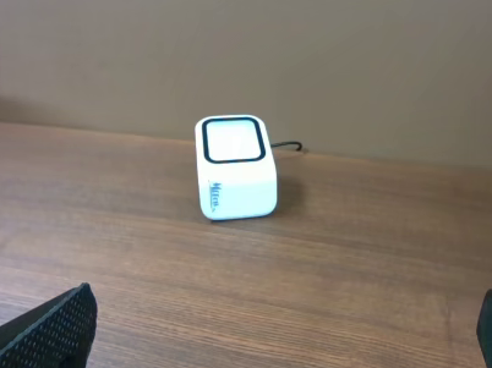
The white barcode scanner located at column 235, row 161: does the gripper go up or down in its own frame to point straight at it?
down
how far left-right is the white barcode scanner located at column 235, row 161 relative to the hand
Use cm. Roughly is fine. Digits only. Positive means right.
-6
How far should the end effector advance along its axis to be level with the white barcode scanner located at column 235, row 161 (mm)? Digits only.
353
